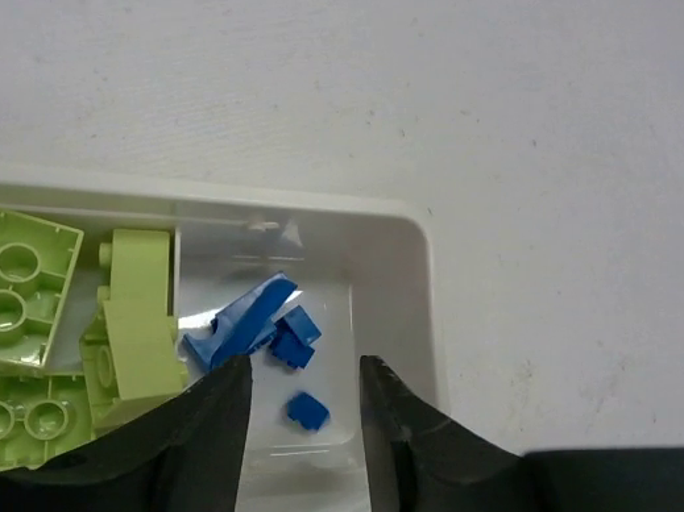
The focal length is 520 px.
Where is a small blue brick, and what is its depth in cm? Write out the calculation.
Position in the image: (305, 408)
Endpoints: (291, 400), (323, 424)
Size in pixels = sqrt((323 - 291)**2 + (424 - 400)**2) = 40 px
True size ~ 1.7 cm
Distance from the camera = focal length * true size / size in pixels = 520 * 1.7 / 40 = 22.1 cm
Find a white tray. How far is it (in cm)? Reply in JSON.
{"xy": [353, 253], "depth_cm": 21.6}
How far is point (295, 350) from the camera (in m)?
0.213
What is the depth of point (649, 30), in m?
0.351
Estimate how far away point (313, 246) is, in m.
0.209
